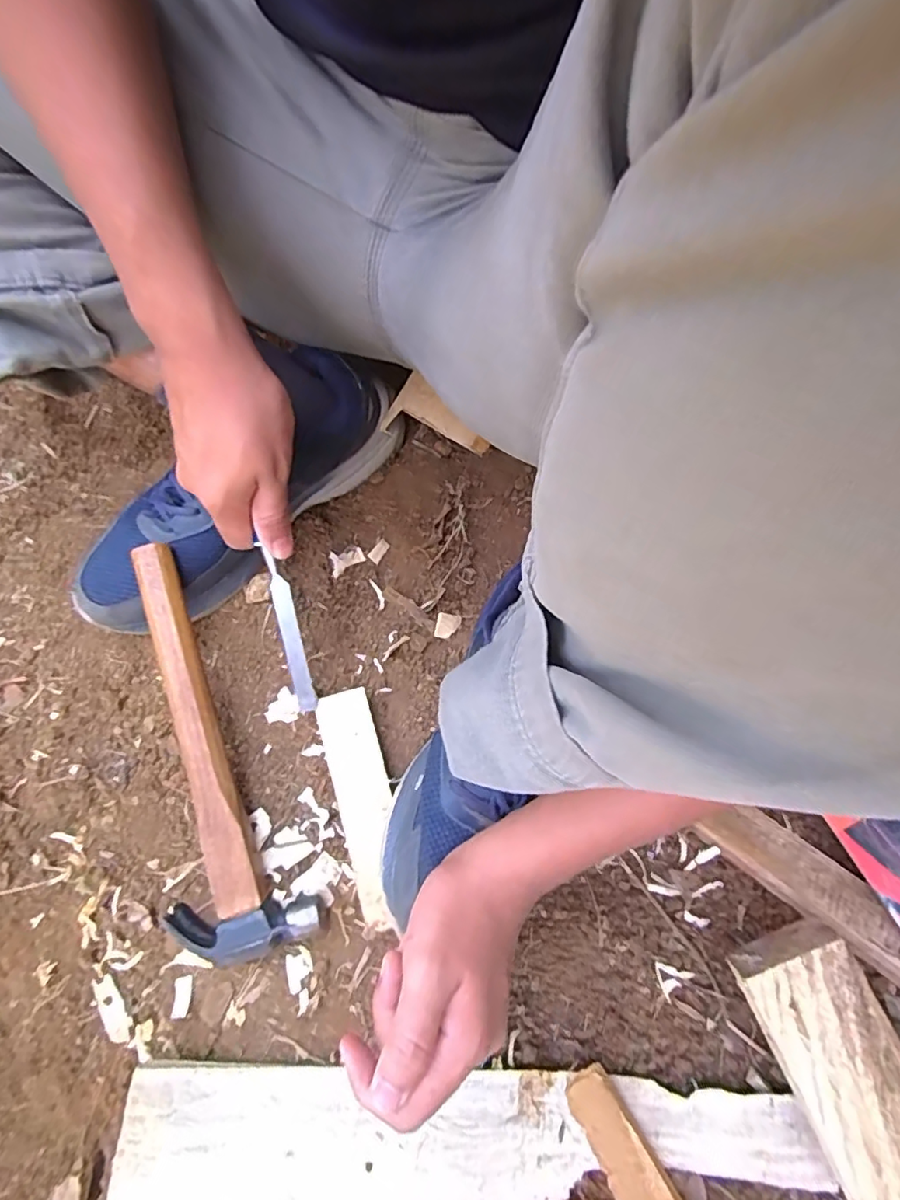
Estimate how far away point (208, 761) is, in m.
0.385
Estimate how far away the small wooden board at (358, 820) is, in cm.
41.2
